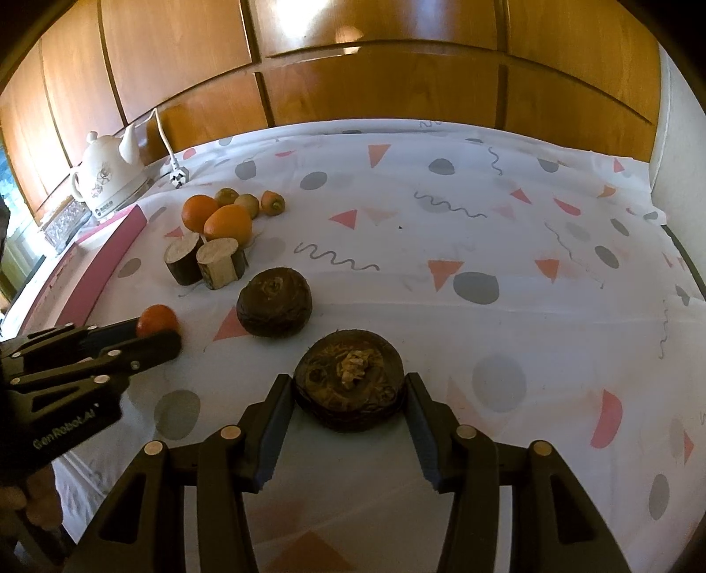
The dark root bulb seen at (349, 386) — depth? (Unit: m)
0.101 meters
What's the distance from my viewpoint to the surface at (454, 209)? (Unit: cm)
21.1 centimeters
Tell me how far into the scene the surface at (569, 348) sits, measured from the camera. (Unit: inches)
4.6 inches
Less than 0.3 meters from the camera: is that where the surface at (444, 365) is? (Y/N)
Y
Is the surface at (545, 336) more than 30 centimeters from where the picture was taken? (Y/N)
N
